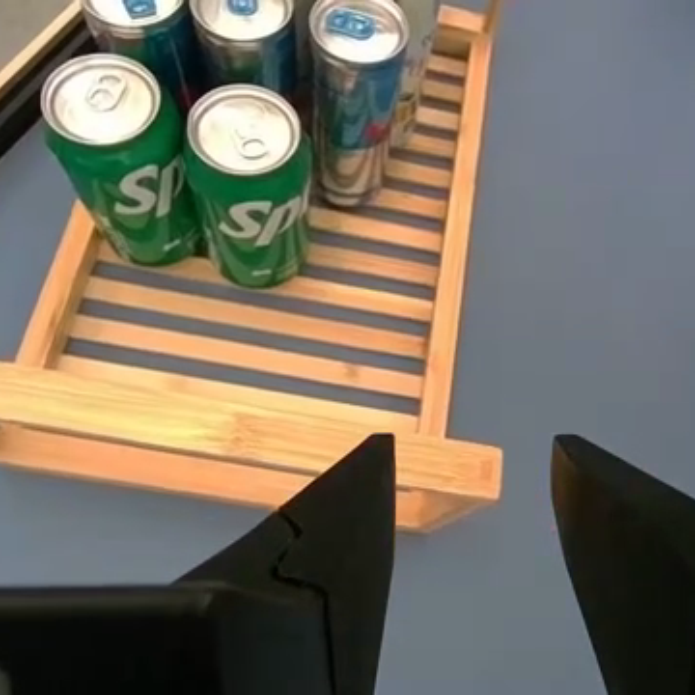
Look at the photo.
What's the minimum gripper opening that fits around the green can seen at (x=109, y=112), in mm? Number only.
62

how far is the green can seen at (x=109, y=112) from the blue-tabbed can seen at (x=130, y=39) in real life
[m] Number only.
0.042

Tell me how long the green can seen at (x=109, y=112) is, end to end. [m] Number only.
0.123

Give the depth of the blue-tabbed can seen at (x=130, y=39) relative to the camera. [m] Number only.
0.311

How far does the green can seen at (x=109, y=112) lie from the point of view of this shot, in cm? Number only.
30.2

